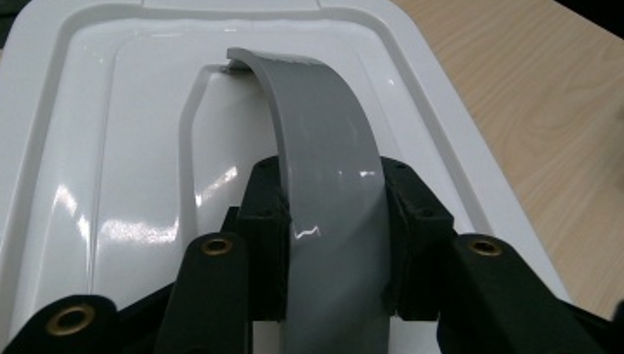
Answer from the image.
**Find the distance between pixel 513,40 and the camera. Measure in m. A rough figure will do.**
Pixel 513,40 has a depth from the camera of 0.41 m.

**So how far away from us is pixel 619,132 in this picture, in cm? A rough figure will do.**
From the viewpoint of this photo, pixel 619,132 is 36 cm away.

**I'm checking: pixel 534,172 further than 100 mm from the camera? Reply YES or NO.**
YES

